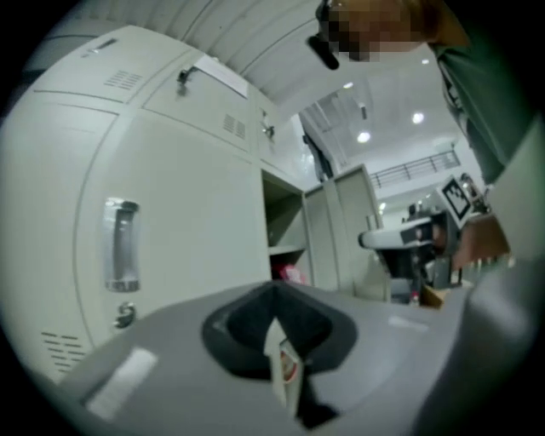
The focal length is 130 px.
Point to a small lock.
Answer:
[126, 315]

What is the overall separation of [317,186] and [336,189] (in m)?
0.080

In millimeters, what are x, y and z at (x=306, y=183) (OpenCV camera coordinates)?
(141, -149, 533)

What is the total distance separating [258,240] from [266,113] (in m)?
0.482

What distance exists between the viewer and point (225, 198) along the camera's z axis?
0.724 ft

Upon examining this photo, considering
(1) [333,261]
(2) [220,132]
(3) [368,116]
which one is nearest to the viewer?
(2) [220,132]

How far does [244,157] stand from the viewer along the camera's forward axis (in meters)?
0.284

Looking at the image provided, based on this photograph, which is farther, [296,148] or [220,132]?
[296,148]

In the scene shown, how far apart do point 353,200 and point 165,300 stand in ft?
1.576

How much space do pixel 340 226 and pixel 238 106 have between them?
0.491 metres

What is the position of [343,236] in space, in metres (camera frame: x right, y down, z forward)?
(0.218, 0.058, 0.373)

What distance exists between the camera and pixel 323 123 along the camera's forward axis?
141.36 inches

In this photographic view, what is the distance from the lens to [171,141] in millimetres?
158

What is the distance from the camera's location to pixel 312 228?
1.560ft

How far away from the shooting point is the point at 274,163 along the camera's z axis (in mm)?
375

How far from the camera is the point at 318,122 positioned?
358.3cm

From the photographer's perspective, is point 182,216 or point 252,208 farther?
point 252,208

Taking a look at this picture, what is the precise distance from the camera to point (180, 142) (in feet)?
0.559
